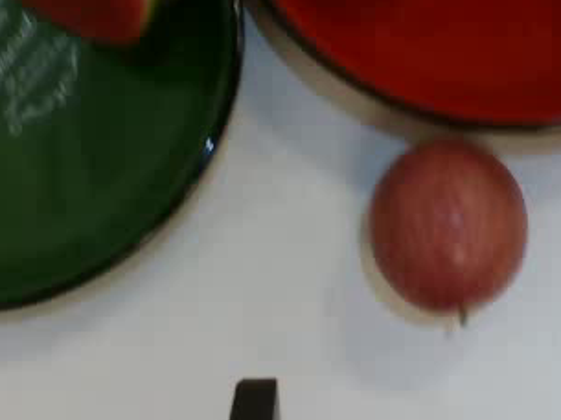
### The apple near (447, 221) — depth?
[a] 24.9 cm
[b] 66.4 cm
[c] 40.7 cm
c

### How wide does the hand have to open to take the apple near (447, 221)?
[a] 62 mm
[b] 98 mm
a

